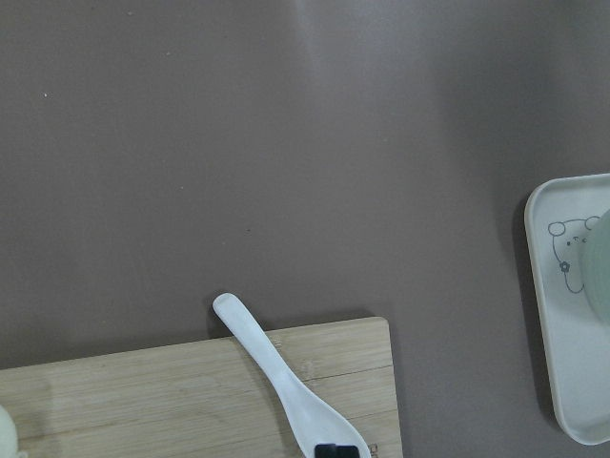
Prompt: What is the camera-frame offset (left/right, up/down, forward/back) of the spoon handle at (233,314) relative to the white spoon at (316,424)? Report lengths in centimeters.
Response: 5.3 to the left, then 5.8 up, then 2.9 forward

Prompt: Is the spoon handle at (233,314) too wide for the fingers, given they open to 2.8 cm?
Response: no

